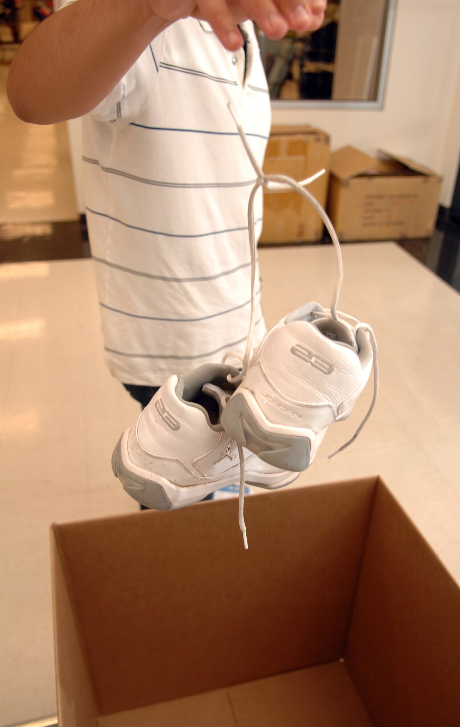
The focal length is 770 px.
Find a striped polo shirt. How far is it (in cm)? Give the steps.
Pixel: (176, 204)
Edges: (158, 384), (190, 18)
Span in pixels = √((190 - 158)² + (384 - 18)²) = 367 px
Physical span ≈ 55.7 cm
Depth = focal length × physical span / span in pixels = 770 × 55.7 / 367 = 116.9 cm
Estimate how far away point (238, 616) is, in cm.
121.5
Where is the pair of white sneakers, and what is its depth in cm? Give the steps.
Pixel: (250, 400)
Edges: (148, 505), (341, 258)
Span in pixels = √((341 - 148)² + (505 - 258)²) = 313 px
Physical span ≈ 32.7 cm
Depth = focal length × physical span / span in pixels = 770 × 32.7 / 313 = 80.4 cm
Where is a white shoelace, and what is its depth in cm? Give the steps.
Pixel: (284, 186)
Edges: (229, 102), (244, 546)
Span in pixels = √((244 - 229)² + (546 - 102)²) = 444 px
Physical span ≈ 42.3 cm
Depth = focal length × physical span / span in pixels = 770 × 42.3 / 444 = 73.4 cm
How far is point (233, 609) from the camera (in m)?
1.20
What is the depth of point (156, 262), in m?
1.19
